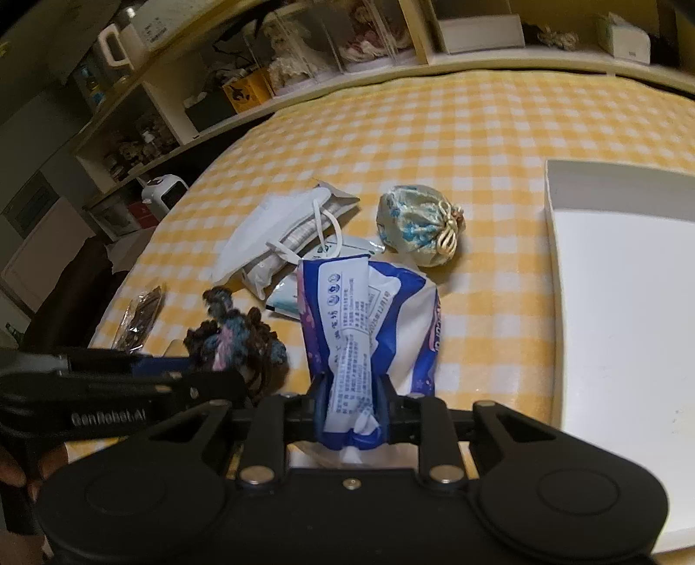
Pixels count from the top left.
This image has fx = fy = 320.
nearest pick (the open white box near (626, 296), the surface at (326, 203)) ... The open white box near (626, 296)
nearest pick (the patterned drawstring pouch near (416, 230), the surface at (557, 303)) ... The surface at (557, 303)
nearest pick (the surface at (524, 447), the surface at (177, 316)) ... The surface at (524, 447)
